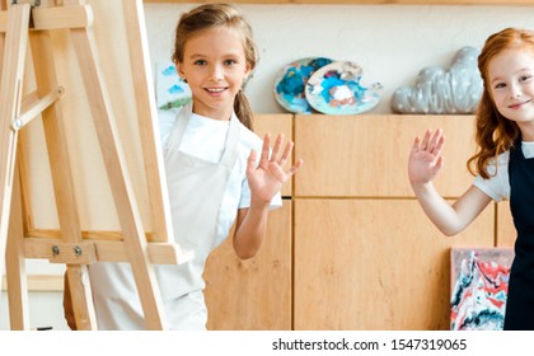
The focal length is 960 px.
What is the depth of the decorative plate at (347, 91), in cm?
311.9
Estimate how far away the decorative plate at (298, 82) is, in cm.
316.6
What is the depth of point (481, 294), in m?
2.98
